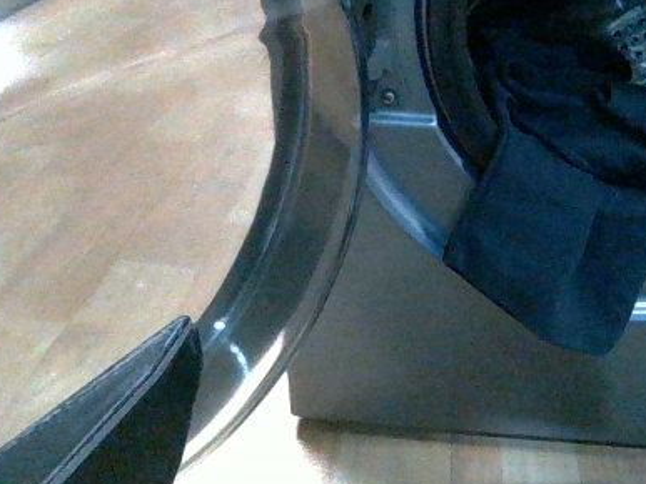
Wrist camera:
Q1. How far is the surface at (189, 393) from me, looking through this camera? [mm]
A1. About 100 mm.

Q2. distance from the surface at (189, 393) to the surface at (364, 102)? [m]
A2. About 0.227 m.

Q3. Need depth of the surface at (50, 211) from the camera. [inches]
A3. About 11.9 in.

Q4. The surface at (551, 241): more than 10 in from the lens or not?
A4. Yes.

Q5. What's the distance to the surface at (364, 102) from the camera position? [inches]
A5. About 12.0 in.

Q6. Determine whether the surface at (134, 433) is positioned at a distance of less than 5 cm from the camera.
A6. No.

